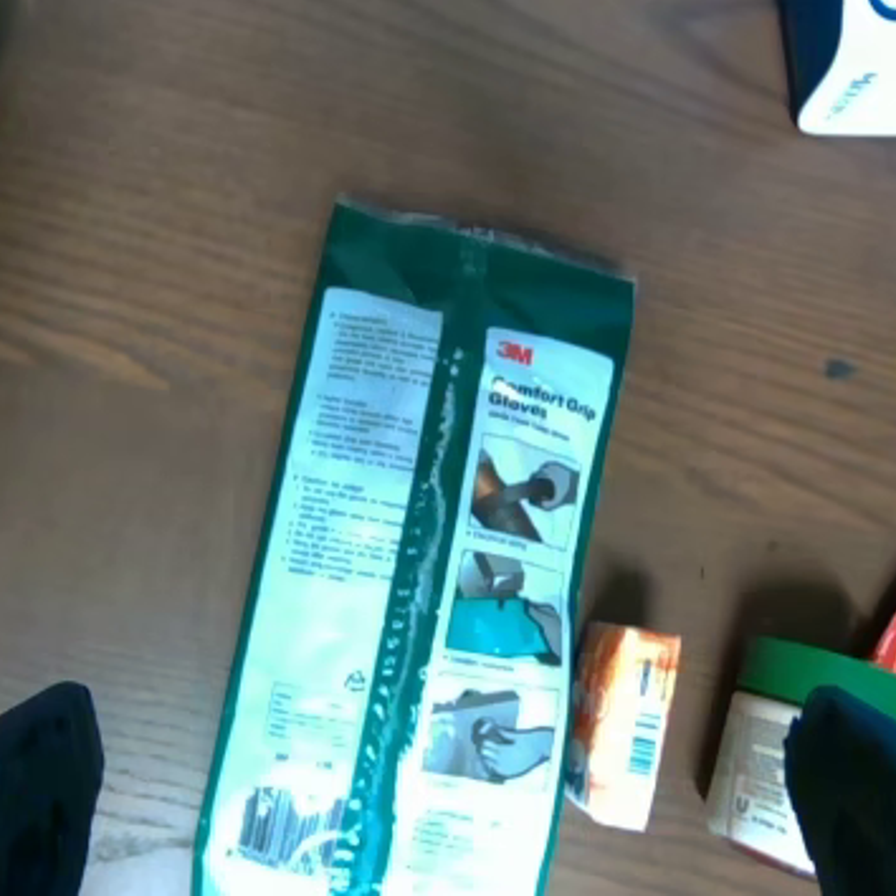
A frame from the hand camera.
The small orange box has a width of 3.4 cm.
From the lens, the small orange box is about 32.2 cm away.
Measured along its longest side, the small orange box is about 7.4 cm.
